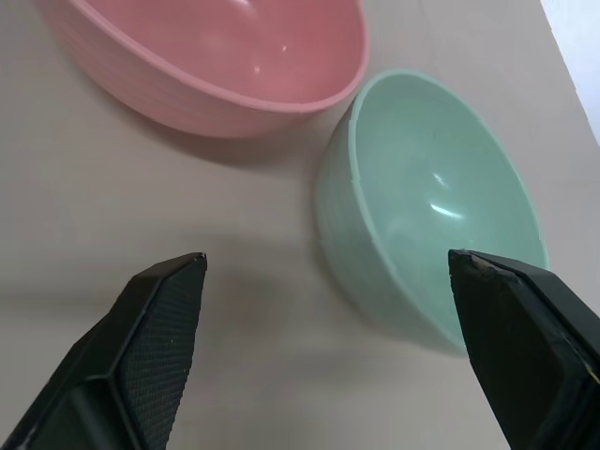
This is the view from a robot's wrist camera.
* **pixel (x=262, y=224) camera distance:** 7 inches
* **camera range to pixel (x=166, y=201):** 6 inches
* **more remote of pixel (x=117, y=233) and pixel (x=231, y=95):** Pixel (x=117, y=233)
* **d(pixel (x=247, y=431), pixel (x=262, y=224)):** 3 inches
